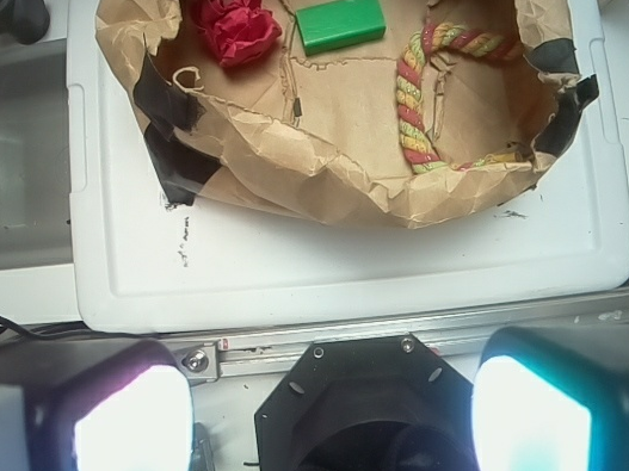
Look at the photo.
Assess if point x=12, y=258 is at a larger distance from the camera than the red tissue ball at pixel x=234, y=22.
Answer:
yes
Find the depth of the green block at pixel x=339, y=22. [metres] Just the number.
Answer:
0.279
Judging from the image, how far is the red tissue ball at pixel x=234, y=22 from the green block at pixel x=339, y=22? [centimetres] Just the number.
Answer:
7.7
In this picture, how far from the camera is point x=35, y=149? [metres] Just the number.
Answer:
0.296
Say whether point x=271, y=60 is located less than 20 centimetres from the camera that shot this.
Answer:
no
